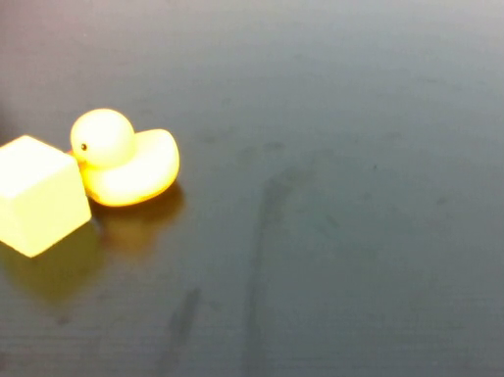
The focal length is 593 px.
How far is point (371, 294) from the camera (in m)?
0.320
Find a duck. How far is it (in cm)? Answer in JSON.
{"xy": [122, 156], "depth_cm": 34.3}
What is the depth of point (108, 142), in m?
0.336
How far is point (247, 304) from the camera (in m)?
0.305
